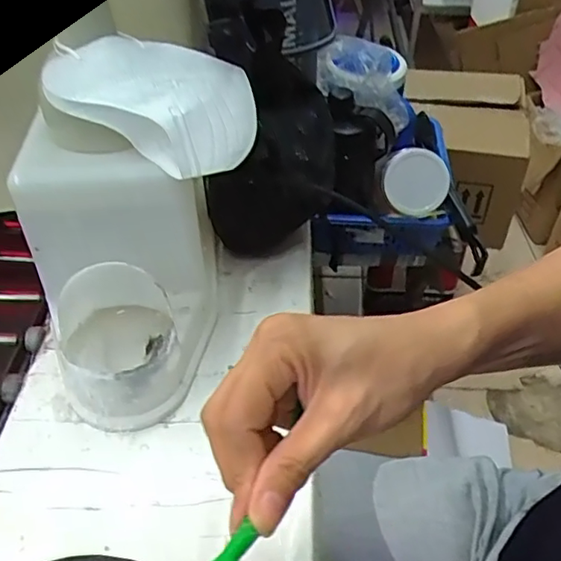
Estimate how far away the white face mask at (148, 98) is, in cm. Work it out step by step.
Edges: (57, 44), (246, 156)
Actual size ~ 16.0 cm
Size in pixels = sqrt((246 - 57)**2 + (156 - 44)**2) = 220 px
Focal length ~ 590 px
Depth = focal length * actual size / size in pixels = 590 * 16.0 / 220 = 42.9 cm
